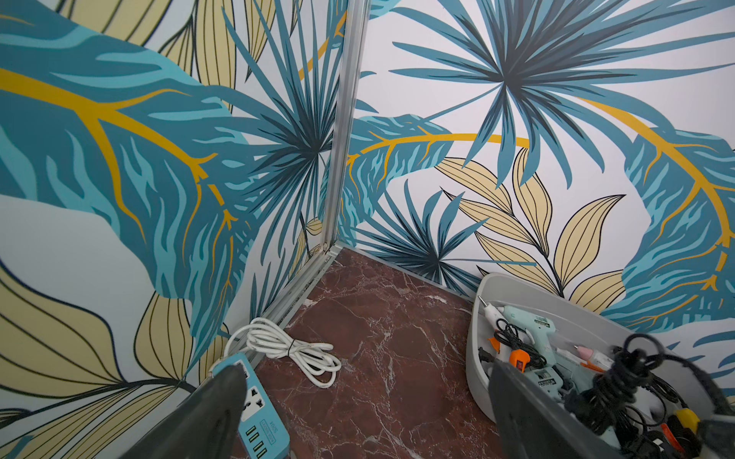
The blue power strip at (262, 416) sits thirty-seven centimetres from the camera.
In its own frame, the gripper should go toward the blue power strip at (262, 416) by fifteen centimetres left and thirty centimetres down.
